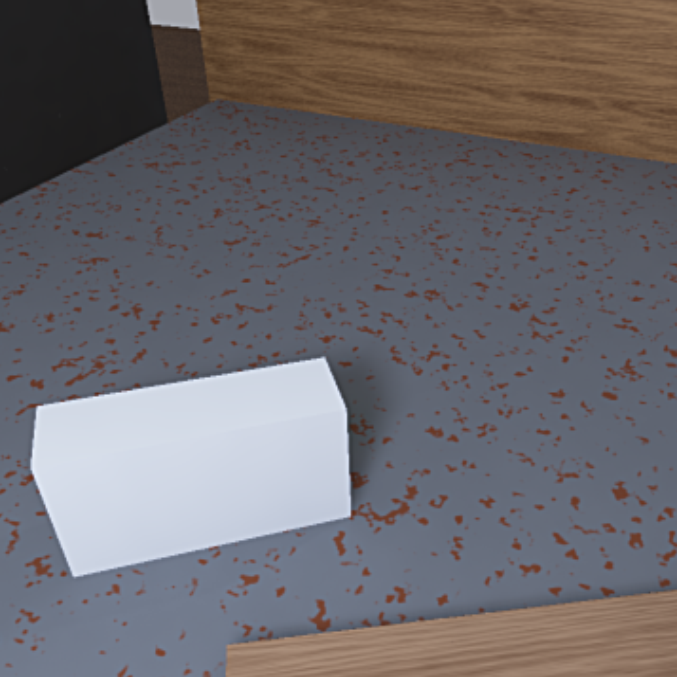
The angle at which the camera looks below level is 33°.
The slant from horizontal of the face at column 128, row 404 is 0°.
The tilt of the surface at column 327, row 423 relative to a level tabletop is 89°.
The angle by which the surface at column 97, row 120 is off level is 90°.
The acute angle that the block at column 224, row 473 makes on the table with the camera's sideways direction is 14°.
